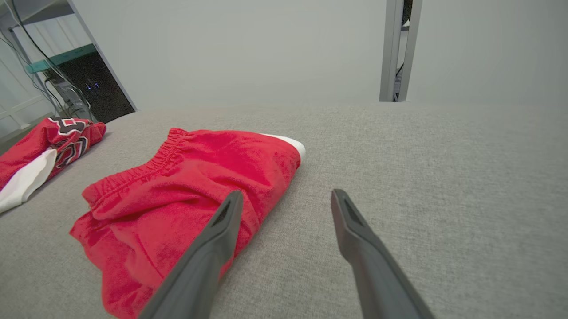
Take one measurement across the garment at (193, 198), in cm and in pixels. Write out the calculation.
Actual size ≈ 17.3 cm
Edge pixels: (91, 261), (286, 141)
Size in pixels = √((286 − 91)² + (261 − 141)²) = 229 px
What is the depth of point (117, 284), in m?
0.130
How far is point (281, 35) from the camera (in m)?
0.551
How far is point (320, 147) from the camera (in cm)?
23.2
